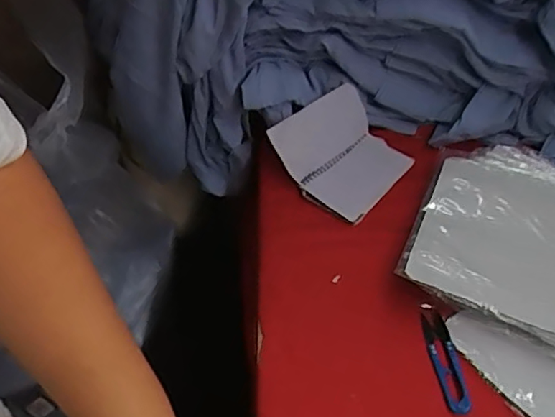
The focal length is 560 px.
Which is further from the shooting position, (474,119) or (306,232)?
(474,119)

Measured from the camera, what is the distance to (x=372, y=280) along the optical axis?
1.934ft

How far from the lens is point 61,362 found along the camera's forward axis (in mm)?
324

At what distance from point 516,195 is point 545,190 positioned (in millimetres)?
38

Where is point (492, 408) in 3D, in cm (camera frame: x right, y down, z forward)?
(19.2, 17.9, 49.4)

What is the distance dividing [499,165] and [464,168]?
46 millimetres

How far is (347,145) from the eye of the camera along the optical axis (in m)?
0.716

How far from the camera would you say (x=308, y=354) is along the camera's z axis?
53.2cm

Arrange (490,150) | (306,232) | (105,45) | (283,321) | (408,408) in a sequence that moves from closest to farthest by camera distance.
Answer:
1. (408,408)
2. (283,321)
3. (306,232)
4. (490,150)
5. (105,45)

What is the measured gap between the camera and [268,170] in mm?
680

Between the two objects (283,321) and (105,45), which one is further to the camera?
(105,45)

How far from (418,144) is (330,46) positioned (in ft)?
0.597

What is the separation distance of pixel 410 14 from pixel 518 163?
228 millimetres

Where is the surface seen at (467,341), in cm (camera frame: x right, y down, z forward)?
(18.8, 13.2, 54.9)

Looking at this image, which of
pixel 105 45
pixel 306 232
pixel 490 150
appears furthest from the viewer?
pixel 105 45

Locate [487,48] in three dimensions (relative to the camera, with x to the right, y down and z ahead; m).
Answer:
(0.267, -0.202, 0.699)

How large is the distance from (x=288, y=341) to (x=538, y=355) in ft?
0.781

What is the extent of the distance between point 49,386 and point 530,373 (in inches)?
16.77

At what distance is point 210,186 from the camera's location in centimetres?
81.2

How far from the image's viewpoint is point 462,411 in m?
0.492

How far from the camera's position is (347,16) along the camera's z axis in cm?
65.2

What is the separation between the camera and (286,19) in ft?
2.178

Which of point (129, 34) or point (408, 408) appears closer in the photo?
point (408, 408)
